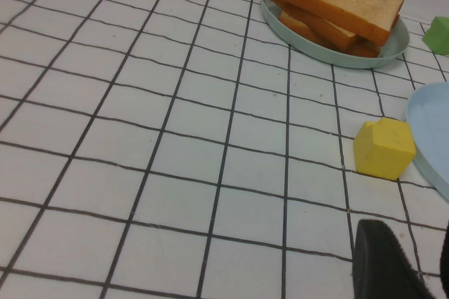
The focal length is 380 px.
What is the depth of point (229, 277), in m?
0.23
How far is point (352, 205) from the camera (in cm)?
29.5
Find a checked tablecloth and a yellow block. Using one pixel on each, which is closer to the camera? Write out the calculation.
Checked tablecloth: at (166, 165), depth: about 27.1 cm
Yellow block: at (383, 148), depth: about 29.9 cm
Comparison: 27.1 < 29.9
Closer: checked tablecloth
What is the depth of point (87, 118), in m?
0.28
